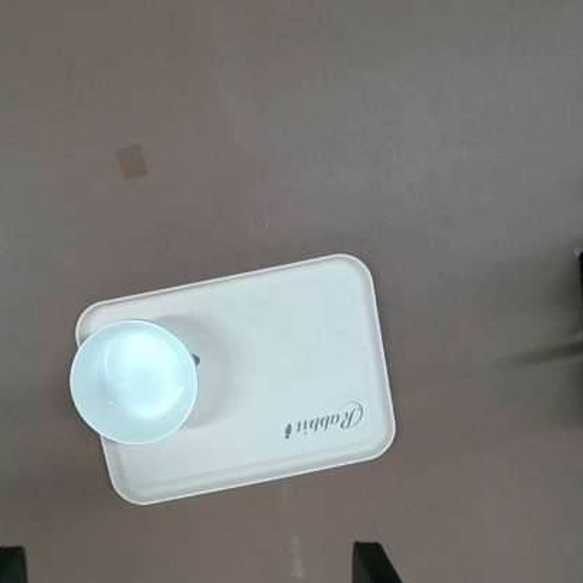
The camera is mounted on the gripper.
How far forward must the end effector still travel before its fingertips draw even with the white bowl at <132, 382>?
Estimated 0.393m.
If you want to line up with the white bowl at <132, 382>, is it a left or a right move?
My answer: left.
